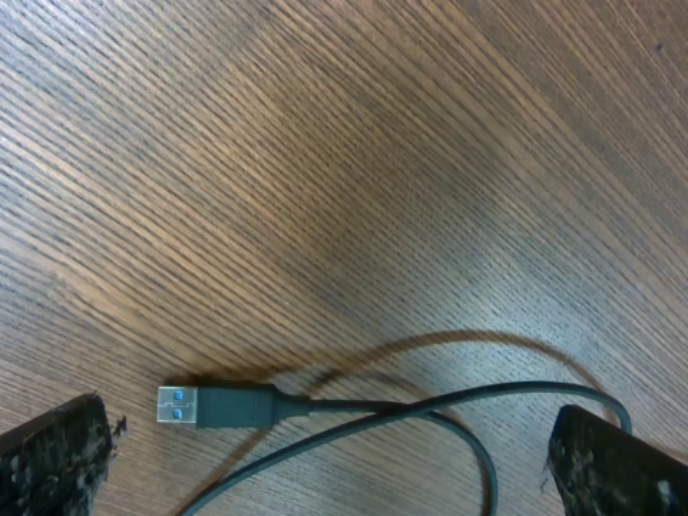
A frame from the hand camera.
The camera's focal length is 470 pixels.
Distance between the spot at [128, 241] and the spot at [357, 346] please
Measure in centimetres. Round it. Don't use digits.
eight centimetres

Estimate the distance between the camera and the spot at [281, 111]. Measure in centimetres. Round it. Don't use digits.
thirteen centimetres

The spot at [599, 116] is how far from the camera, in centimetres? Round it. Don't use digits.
fifteen centimetres

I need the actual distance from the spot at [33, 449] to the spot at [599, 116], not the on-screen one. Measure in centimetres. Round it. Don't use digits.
seventeen centimetres

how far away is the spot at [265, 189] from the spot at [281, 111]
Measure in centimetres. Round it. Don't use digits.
two centimetres

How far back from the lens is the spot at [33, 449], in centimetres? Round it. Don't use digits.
seven centimetres

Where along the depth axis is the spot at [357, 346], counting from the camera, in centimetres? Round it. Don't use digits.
sixteen centimetres

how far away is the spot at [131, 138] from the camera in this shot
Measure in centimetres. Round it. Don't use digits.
twelve centimetres

